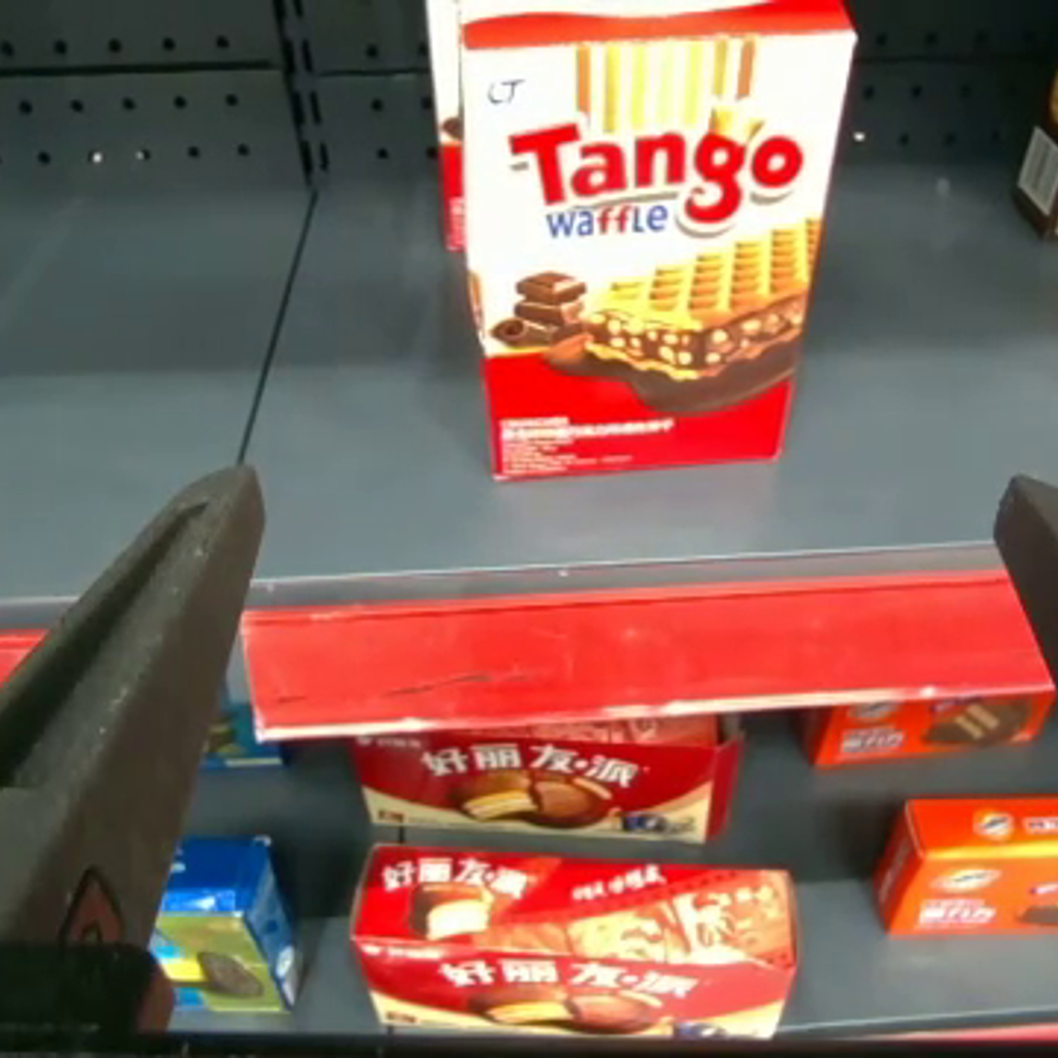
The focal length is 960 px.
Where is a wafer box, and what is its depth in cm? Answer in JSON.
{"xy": [653, 107], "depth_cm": 23.9}
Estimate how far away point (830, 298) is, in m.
0.39
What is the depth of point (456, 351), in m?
0.37
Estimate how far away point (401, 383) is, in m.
0.35
